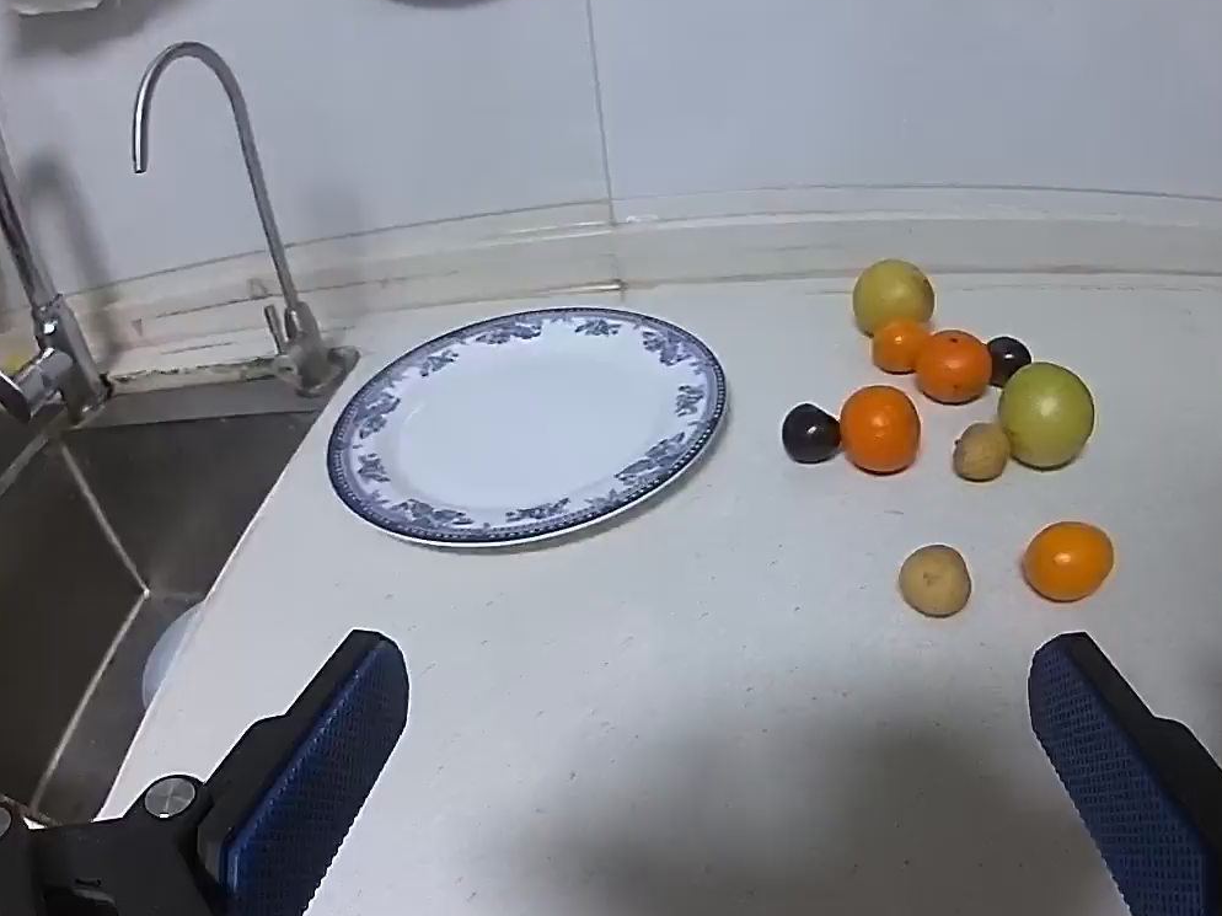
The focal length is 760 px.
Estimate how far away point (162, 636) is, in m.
0.48
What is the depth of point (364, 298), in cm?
53.8
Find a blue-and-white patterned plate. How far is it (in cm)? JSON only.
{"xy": [539, 423], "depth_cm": 39.4}
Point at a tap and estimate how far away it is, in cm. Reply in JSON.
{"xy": [74, 373], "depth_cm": 47.0}
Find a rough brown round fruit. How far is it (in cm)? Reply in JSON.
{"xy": [934, 578], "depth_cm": 26.4}
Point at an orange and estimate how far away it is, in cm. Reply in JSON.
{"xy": [880, 423], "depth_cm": 33.2}
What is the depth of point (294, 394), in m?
0.48
